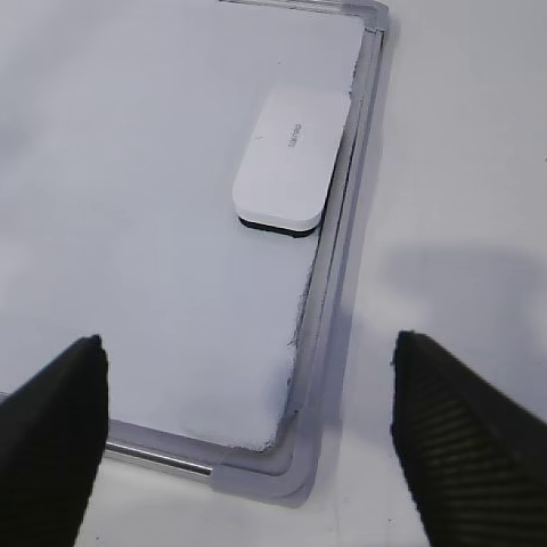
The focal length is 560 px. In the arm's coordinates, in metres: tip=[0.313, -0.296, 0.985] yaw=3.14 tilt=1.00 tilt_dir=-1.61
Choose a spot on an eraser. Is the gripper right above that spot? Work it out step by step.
Eraser: pixel (290, 161)
Where the gripper would land: (219, 511)
Gap right in the picture ≈ 0.045 m
Gap up in the picture ≈ 0.213 m
Picture right, in the arm's axes = (cos(yaw), sin(yaw)) = (cos(3.14), sin(3.14)) = (-1.000, 0.002)
Picture up, in the arm's axes = (-sin(yaw), cos(yaw)) = (-0.002, -1.000)
Move = gap right × picture right + gap up × picture up = 0.045 × (-1.000, 0.002) + 0.213 × (-0.002, -1.000) = (-0.045, -0.213) m
Goal = tip + move = (0.313, -0.296) + (-0.045, -0.213) = (0.268, -0.509) m
Distance to move = √((-0.045)² + (-0.213)²) = 0.218 m
Lined up (within 0.02 m)? 0.218 ≥ 0.02, so no
